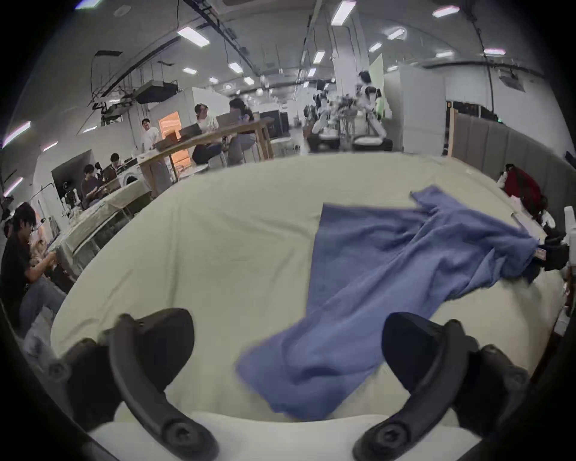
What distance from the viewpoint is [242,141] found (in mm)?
2196

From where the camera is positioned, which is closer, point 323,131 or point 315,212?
point 315,212

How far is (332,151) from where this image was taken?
317.5 cm

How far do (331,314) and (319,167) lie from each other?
2.032 ft

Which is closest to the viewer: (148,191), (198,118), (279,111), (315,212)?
(315,212)

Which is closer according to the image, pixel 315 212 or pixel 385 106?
pixel 315 212

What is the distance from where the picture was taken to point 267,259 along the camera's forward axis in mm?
282

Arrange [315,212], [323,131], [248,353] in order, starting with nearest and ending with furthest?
[248,353], [315,212], [323,131]

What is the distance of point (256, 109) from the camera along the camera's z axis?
6433 mm

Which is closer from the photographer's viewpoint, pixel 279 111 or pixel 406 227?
pixel 406 227

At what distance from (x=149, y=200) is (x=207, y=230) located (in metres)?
1.779

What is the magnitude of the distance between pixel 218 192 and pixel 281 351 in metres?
0.588

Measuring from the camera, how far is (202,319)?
199mm

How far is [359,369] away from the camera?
0.127 m

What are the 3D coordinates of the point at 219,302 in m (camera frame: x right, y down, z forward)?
(-0.100, 0.103, 0.220)

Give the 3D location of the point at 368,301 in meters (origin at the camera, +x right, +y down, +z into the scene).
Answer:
(0.102, 0.090, 0.191)

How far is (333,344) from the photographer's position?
157 millimetres

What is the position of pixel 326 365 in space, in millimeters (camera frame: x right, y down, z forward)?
(40, 140, 139)

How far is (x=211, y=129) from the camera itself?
184.3 centimetres

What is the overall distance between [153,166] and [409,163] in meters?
2.696

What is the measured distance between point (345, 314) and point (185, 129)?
2349 mm

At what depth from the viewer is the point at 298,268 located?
257 mm

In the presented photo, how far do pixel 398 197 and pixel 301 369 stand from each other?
1.488 feet
